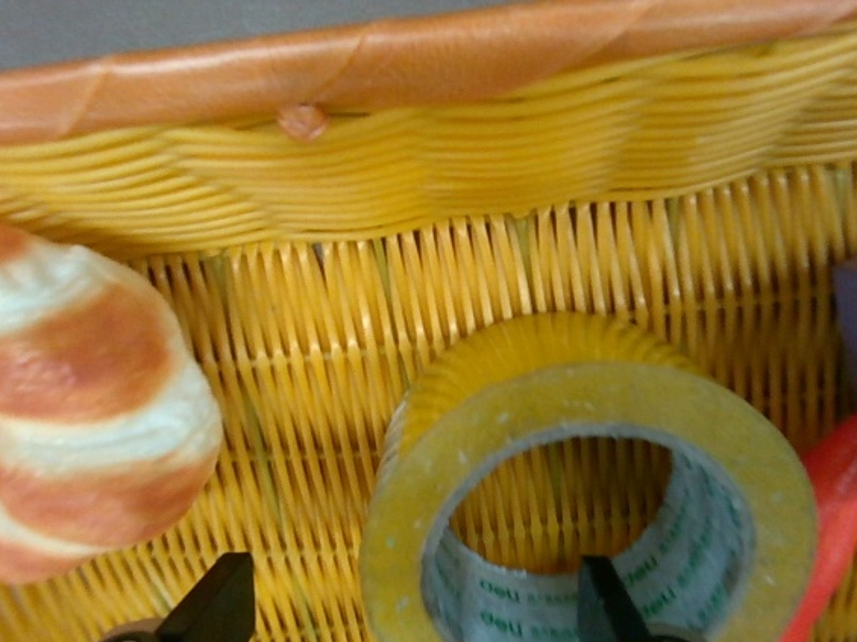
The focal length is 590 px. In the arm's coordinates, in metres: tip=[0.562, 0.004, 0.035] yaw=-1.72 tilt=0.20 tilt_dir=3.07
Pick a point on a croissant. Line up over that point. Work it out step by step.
Croissant: at (69, 395)
Going straight down, the gripper lands at: (415, 593)
Offset right in the image ≈ -0.073 m
Offset up in the image ≈ 0.066 m
Image right, in the arm's axes = (cos(yaw), sin(yaw)) = (cos(-1.72), sin(-1.72)) = (-0.149, -0.989)
Image up, in the arm's axes = (-sin(yaw), cos(yaw)) = (0.989, -0.149)
Move = offset right × image right + offset up × image up = -0.073 × (-0.149, -0.989) + 0.066 × (0.989, -0.149) = (0.076, 0.062) m
New position = tip + move = (0.562, 0.004) + (0.076, 0.062) = (0.638, 0.066) m
Length of the move = √(0.076² + 0.062²) = 0.098 m
Lined up before moving (within 0.02 m)? 0.098 ≥ 0.02, so no
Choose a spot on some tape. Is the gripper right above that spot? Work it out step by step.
Tape: at (569, 398)
Going straight down, the gripper lands at: (415, 593)
Offset right in the image ≈ 0.038 m
Offset up in the image ≈ 0.062 m
Image right, in the arm's axes = (cos(yaw), sin(yaw)) = (cos(-1.72), sin(-1.72)) = (-0.149, -0.989)
Image up, in the arm's axes = (-sin(yaw), cos(yaw)) = (0.989, -0.149)
Move = offset right × image right + offset up × image up = 0.038 × (-0.149, -0.989) + 0.062 × (0.989, -0.149) = (0.056, -0.047) m
New position = tip + move = (0.562, 0.004) + (0.056, -0.047) = (0.618, -0.043) m
Length of the move = √(0.056² + (-0.047)²) = 0.073 m
Lined up (within 0.02 m)? 0.073 ≥ 0.02, so no
